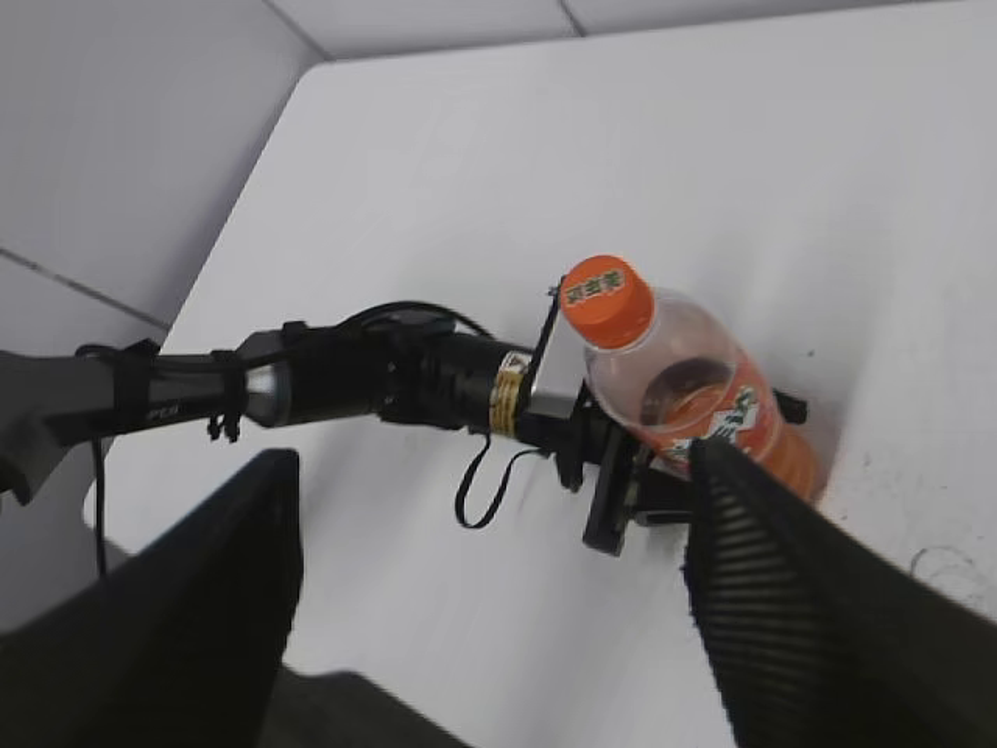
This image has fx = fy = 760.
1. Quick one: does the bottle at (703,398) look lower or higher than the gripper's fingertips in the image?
higher
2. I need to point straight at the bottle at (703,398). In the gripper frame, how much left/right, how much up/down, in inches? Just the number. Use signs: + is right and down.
[3.2, 2.6]
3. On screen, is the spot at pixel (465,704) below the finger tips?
yes
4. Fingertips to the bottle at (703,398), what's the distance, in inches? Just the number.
7.4
